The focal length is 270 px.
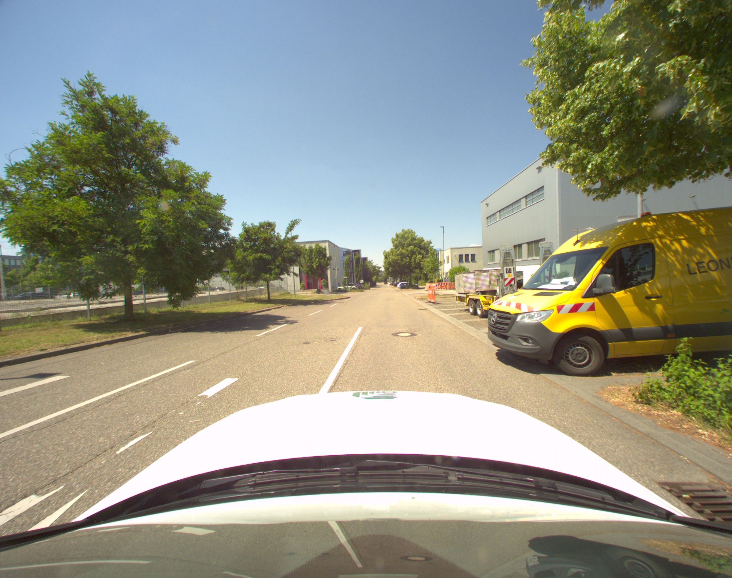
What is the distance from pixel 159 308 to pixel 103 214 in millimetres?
7612

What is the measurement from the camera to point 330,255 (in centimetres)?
4809

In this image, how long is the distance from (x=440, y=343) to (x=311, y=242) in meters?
47.5

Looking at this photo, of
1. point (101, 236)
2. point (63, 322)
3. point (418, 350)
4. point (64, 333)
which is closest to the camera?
point (418, 350)

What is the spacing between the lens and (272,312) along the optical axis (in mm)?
16371

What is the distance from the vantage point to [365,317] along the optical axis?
13.8 meters

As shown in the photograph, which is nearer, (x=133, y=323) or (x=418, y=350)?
(x=418, y=350)

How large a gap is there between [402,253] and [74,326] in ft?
144

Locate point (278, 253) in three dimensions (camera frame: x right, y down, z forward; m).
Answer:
(-7.64, -2.71, 22.49)

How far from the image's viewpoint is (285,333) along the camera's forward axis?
9.27 meters

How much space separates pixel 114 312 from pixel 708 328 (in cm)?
1981

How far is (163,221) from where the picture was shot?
961 centimetres

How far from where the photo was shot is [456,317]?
39.7 feet

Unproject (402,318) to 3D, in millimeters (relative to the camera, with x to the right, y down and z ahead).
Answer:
(1441, 1426, 12710)

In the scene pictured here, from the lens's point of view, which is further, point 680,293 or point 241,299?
point 241,299

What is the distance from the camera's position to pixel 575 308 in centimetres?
444

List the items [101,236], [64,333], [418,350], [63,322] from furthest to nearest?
1. [63,322]
2. [101,236]
3. [64,333]
4. [418,350]

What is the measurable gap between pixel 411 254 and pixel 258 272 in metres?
33.2

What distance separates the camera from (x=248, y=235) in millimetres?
22295

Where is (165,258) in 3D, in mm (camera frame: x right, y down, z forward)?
(-7404, -1028, 9839)

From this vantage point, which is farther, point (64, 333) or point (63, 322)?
point (63, 322)

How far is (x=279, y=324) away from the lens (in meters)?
11.3

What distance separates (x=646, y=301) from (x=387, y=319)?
901cm
